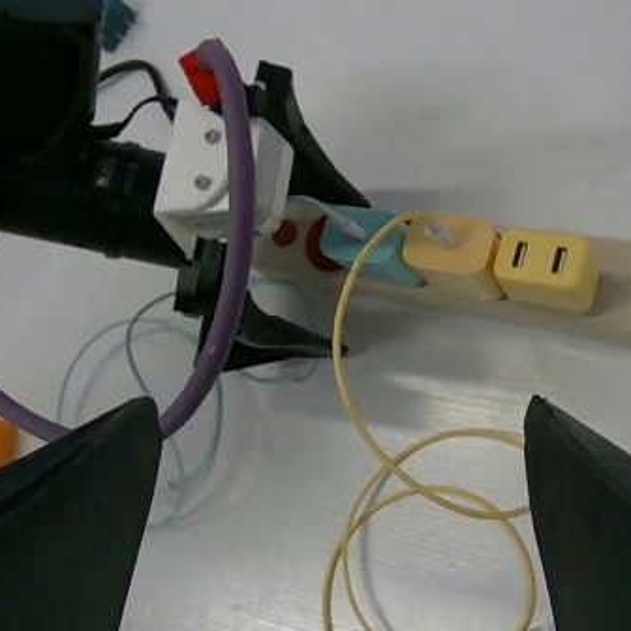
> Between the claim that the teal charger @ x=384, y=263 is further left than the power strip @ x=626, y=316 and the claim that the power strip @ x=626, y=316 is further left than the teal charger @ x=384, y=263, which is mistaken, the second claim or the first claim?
the second claim
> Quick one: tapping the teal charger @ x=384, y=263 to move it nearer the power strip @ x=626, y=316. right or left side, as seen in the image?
left
